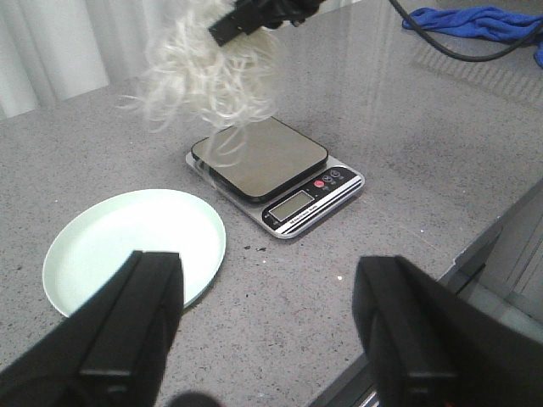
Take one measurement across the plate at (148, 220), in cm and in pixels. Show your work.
Actual span ≈ 18.1 cm
Opposite edges: (45, 258), (225, 242)
Span in the image = √((225 − 45)² + (258 − 242)²) = 181 px
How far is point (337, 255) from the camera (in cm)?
44.7
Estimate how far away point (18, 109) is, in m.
0.69
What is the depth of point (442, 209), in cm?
49.8
